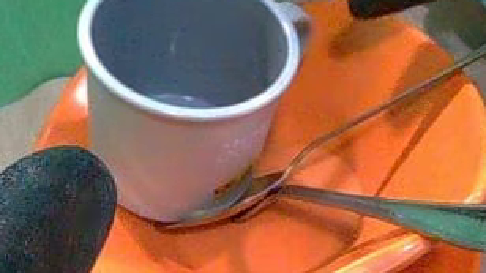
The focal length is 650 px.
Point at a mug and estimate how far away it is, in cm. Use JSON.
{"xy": [180, 86], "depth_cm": 29.3}
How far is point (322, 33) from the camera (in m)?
0.309
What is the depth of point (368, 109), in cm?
28.6
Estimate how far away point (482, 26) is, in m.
0.369
